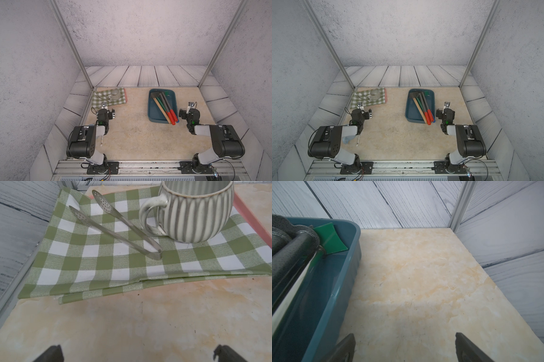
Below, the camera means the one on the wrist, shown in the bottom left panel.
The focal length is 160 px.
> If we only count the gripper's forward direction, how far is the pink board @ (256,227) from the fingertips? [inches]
approximately 6.7 inches
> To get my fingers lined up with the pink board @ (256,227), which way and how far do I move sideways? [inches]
7.2 inches right
